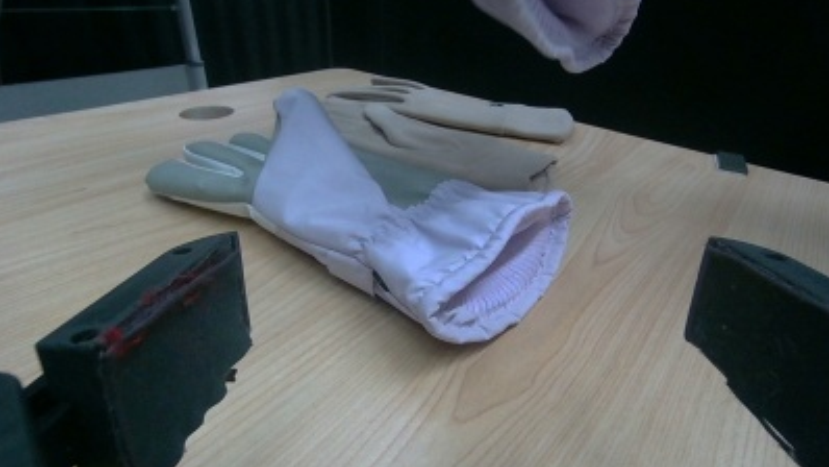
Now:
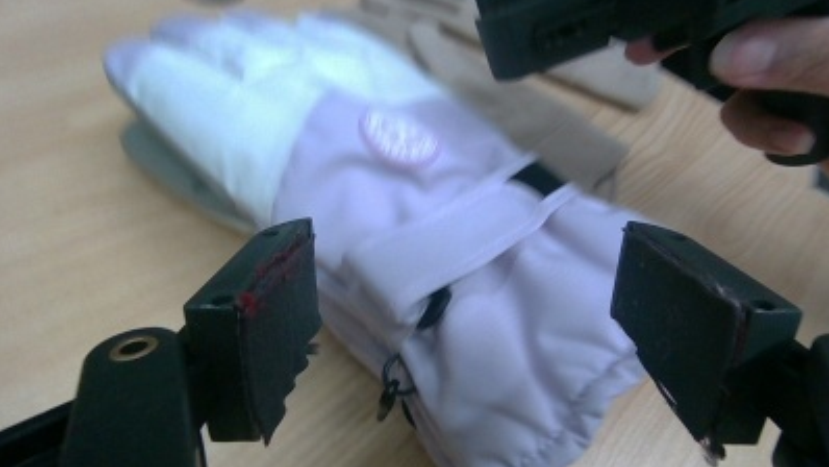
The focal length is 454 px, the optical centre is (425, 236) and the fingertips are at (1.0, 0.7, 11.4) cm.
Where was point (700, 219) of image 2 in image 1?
[628, 194]
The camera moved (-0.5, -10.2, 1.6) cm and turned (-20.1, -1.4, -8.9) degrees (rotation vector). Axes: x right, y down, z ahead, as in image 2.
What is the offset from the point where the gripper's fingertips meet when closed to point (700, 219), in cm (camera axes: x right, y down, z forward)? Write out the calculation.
Match in image 1: (628, 194)
Lens distortion: small
Corrected for the turn = (628, 194) rotated by (20.1, 1.4, 8.9) degrees = (678, 58)
Parallax in y = 58 - 219 = -161 px
Pixels from centre = 58 - 236 = -178 px
Depth = (focal length × move down - pixels from centre × move ahead) / parallax = (454 × (-10.2) - (-178) × 1.6) / (-161) = (-4630.8 - (-284.8)) / (-161) = -4346 / (-161) = 27.0 cm
Right of the camera ≈ 16.6 cm
Down from the camera ≈ -1.0 cm
Offset = (right, down, depth) - fingertips = (16.6, -1.0, 27.0) - (1.0, 0.7, 11.4) = (15.6, -1.7, 15.6) cm
Between the fingers? no
